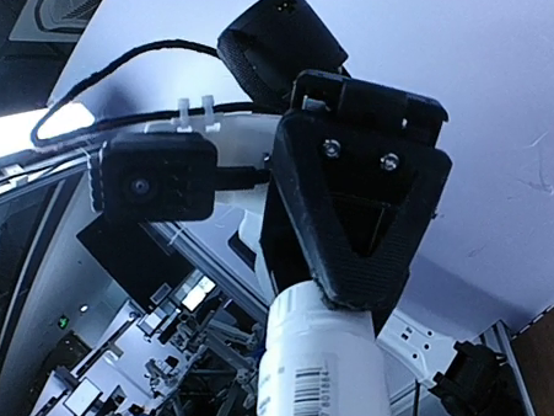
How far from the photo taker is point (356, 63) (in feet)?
1.94

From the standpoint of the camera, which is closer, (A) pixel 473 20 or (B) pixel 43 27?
(A) pixel 473 20

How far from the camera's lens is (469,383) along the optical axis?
16.54 inches

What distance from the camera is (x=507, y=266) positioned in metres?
0.62

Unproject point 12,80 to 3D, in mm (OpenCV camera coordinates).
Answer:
(-1754, -852, 2306)

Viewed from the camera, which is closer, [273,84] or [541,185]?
[273,84]

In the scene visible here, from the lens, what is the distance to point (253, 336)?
51.22 inches

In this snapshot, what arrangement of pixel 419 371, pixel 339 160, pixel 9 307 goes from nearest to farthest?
pixel 339 160
pixel 419 371
pixel 9 307

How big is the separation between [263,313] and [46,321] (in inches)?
200.89

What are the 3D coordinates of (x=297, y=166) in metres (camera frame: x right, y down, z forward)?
(0.007, -0.013, 0.131)

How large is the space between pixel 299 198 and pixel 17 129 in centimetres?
54.7

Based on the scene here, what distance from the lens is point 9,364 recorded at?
4701 mm

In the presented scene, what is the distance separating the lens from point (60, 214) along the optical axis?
3889 mm

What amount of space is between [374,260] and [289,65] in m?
0.14

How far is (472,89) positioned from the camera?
0.56 metres

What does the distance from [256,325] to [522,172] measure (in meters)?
0.97

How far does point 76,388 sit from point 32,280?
1719 mm

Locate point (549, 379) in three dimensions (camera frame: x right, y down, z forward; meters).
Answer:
(0.370, 0.232, 0.449)

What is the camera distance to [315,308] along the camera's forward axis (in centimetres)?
10.1

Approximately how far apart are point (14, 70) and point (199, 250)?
239.6cm

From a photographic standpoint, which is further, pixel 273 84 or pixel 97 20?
pixel 97 20

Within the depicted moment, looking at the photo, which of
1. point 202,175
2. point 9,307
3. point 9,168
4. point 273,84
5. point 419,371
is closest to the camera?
point 202,175

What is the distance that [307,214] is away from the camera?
0.387ft
